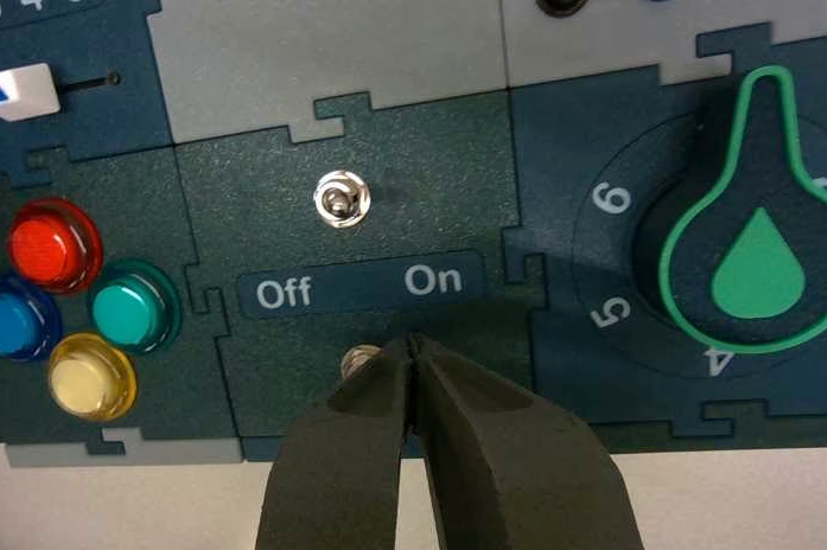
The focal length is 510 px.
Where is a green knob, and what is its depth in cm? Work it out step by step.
Pixel: (759, 245)
Edge pixels: (699, 136), (797, 345)
Size in the image = √((797 - 699)² + (345 - 136)²) = 231 px
True size ≈ 5.4 cm
Depth = focal length · true size / size in the image = 510 · 5.4 / 231 = 11.9 cm
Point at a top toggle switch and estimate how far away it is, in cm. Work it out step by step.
Pixel: (339, 199)
Edge pixels: (334, 171), (350, 226)
Size in the image = √((350 - 334)² + (226 - 171)²) = 57 px
True size ≈ 1.7 cm
Depth = focal length · true size / size in the image = 510 · 1.7 / 57 = 15.2 cm
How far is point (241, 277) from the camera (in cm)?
15.8
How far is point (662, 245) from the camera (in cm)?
11.7
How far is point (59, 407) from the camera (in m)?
0.183
